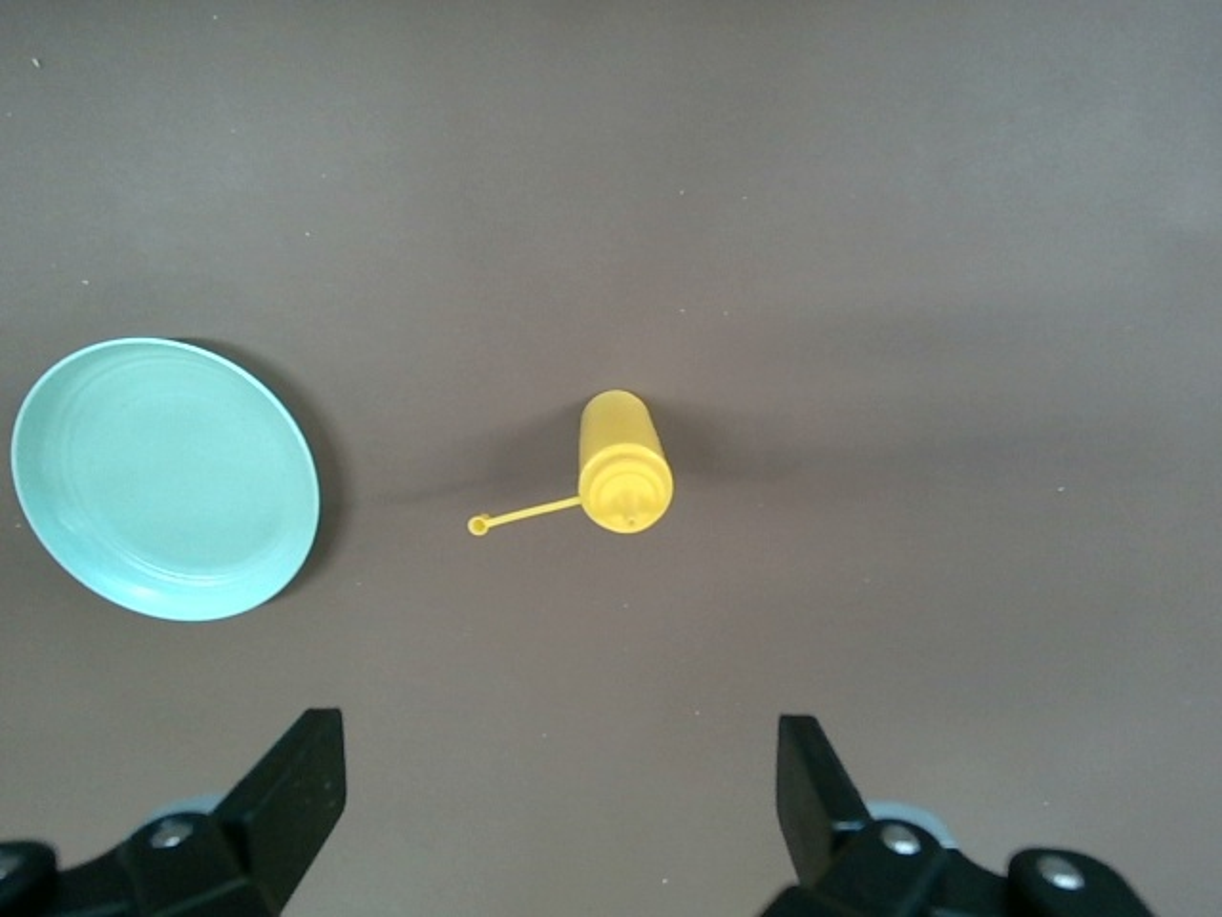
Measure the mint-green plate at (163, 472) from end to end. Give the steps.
Actual span ≈ 19.9 cm
Edge pixels: (22, 407), (309, 550)
Span in pixels = sqrt((309 - 22)^2 + (550 - 407)^2) = 321 px
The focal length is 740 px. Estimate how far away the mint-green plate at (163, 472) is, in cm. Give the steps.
Depth = focal length * actual span / span in pixels = 740 * 19.9 / 321 = 45.9 cm
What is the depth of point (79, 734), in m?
0.573
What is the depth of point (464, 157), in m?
0.455
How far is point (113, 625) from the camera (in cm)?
54.6
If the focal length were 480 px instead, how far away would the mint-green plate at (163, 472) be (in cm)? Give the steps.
Depth = focal length * actual span / span in pixels = 480 * 19.9 / 321 = 29.8 cm
